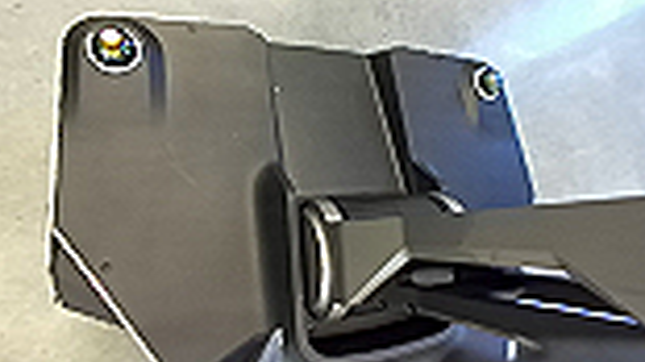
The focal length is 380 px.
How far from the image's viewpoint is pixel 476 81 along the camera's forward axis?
0.617m

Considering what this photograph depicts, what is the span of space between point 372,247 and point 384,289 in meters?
0.038

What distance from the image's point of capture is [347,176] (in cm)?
51.8

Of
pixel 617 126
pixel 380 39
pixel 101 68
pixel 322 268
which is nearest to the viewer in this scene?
pixel 322 268

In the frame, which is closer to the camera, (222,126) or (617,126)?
(222,126)

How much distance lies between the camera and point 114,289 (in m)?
0.366

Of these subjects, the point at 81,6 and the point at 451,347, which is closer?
the point at 451,347

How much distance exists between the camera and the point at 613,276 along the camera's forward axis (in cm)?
16.4

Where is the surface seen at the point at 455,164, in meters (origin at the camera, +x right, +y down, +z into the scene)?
(0.201, -0.025, 0.565)

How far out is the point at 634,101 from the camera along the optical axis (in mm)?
1317

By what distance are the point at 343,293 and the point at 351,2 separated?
779mm

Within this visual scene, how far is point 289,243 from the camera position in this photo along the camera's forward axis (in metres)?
0.400

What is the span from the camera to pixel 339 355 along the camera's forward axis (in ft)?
1.292

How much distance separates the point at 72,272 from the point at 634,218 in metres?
0.436

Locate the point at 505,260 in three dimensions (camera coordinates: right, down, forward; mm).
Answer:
(109, 47, 222)

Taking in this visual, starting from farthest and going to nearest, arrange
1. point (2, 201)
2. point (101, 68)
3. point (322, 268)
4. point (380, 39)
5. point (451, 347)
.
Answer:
point (380, 39) → point (2, 201) → point (451, 347) → point (101, 68) → point (322, 268)

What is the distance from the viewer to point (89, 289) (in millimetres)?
374

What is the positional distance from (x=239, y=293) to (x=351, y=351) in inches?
5.35

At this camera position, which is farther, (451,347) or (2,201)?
(2,201)

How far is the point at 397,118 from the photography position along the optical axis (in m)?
0.561

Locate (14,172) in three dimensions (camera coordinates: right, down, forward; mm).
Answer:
(-496, -14, 621)

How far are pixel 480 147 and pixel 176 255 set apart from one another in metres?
0.467

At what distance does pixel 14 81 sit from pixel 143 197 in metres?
0.438
